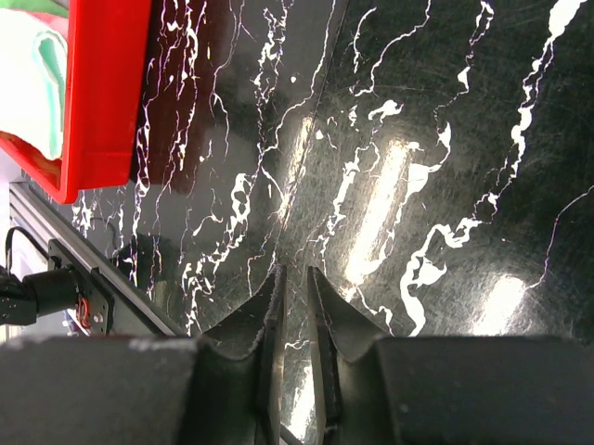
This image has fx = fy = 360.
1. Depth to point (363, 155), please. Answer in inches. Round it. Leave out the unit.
10
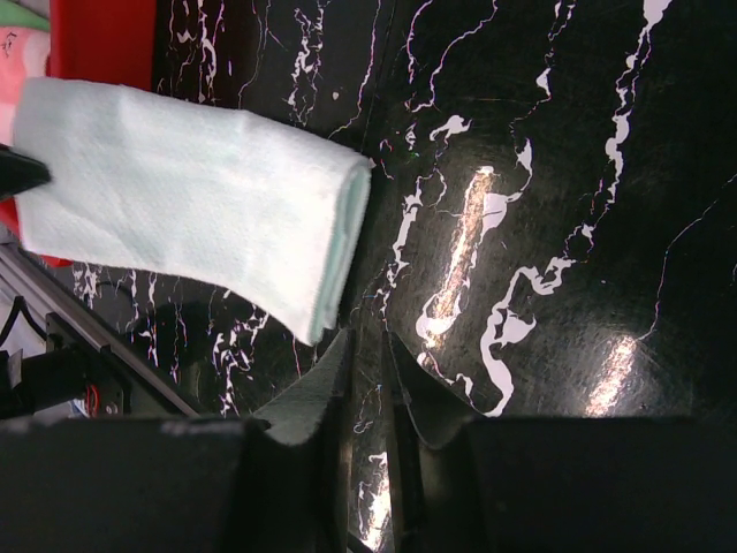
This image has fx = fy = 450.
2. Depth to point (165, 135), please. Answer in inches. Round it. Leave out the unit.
11
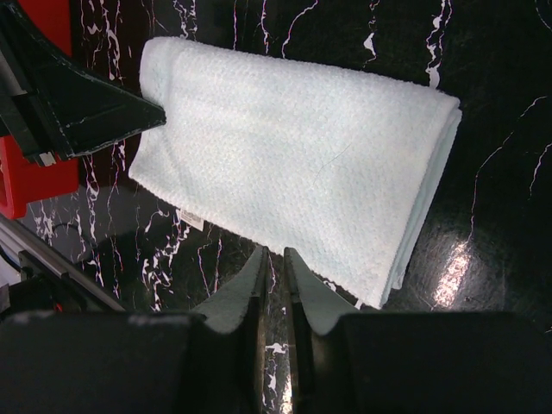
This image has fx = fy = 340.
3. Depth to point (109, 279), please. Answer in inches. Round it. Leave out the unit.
17
